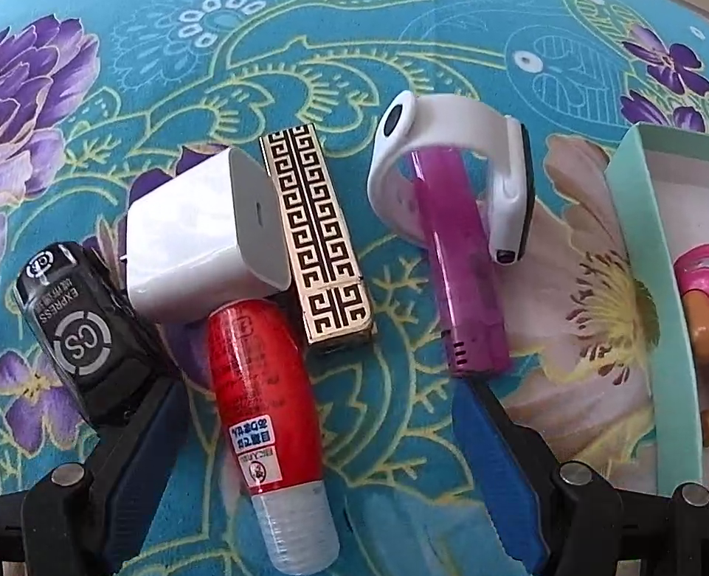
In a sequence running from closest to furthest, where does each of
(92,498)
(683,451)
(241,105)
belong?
(92,498)
(683,451)
(241,105)

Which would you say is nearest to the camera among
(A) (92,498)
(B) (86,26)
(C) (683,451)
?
(A) (92,498)

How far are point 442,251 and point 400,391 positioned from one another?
4.4 centimetres

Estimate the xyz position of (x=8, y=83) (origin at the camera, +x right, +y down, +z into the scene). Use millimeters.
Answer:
(-198, -117, 184)

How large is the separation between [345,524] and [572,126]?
178mm

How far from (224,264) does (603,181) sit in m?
0.151

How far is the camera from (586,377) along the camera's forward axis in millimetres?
132

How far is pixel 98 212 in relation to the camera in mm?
152

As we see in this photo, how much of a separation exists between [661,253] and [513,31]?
141 mm

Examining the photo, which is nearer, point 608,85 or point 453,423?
point 453,423

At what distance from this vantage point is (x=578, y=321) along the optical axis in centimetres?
14.0

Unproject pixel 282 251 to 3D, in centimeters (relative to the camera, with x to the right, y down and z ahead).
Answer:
(-2.1, -1.1, 13.2)

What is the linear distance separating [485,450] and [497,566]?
0.046 meters

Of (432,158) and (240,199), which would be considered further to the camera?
(432,158)

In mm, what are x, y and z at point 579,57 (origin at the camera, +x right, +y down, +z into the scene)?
(119, -116, 190)

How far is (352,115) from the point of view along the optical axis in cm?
17.3

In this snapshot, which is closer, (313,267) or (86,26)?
(313,267)

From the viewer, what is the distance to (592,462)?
0.121m

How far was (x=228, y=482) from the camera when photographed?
11.8 cm

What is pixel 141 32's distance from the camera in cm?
19.3

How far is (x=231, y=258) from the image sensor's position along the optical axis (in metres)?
0.110

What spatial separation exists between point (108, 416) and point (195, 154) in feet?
0.346

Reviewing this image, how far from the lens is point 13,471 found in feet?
0.360
